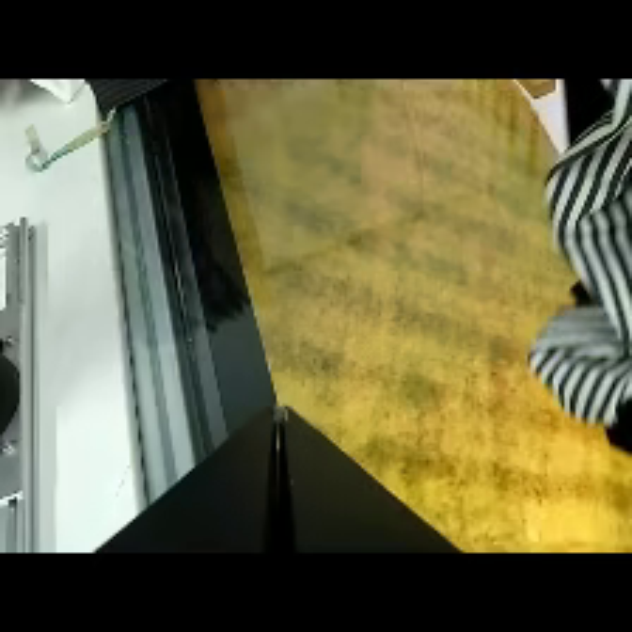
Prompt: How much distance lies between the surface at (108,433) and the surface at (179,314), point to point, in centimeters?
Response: About 11.6 cm.

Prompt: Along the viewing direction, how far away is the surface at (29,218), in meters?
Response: About 0.690 m.

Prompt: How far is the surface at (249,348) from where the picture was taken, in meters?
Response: About 0.502 m.

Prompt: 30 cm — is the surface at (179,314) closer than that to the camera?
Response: No.

